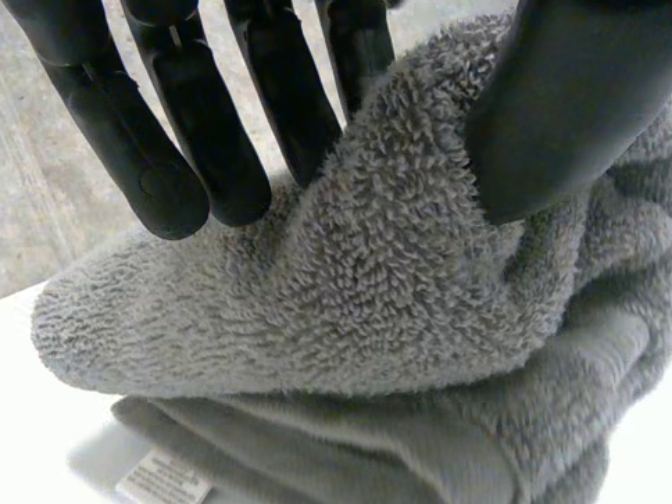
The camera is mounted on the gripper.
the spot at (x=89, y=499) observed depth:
256 millimeters.
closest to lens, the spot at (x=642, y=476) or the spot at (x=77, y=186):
The spot at (x=642, y=476).
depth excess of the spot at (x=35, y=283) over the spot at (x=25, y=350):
193 millimeters.
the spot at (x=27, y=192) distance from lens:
607 millimeters.
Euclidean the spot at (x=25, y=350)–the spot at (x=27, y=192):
255 millimeters.
